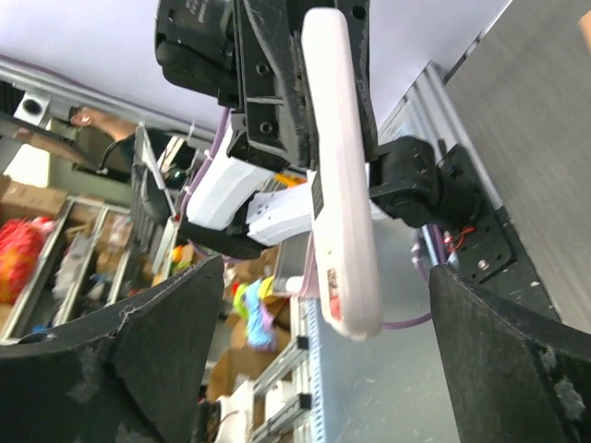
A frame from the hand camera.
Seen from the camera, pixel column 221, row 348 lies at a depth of 3.7 meters.
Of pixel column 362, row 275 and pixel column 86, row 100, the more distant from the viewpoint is pixel column 86, row 100.
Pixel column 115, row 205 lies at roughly 4.0 meters from the camera.
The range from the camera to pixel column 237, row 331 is 3.2 meters.
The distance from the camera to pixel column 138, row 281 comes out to 3.7 meters.
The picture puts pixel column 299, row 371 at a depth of 0.8 meters.
